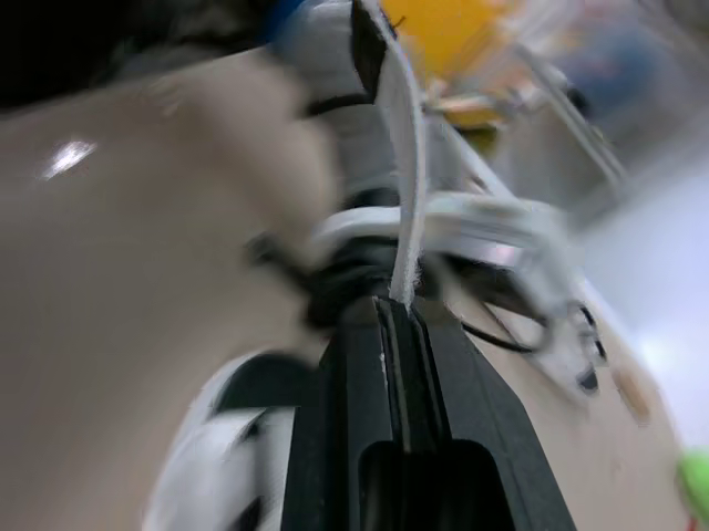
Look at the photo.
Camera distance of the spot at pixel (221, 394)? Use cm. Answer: 16.9
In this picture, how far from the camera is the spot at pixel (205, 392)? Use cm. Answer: 16.8
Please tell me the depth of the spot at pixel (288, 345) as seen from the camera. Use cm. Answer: 20.9
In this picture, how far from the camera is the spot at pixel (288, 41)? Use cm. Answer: 23.9
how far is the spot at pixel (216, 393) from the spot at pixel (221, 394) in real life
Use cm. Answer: 0.2
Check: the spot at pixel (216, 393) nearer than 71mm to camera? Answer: Nope.
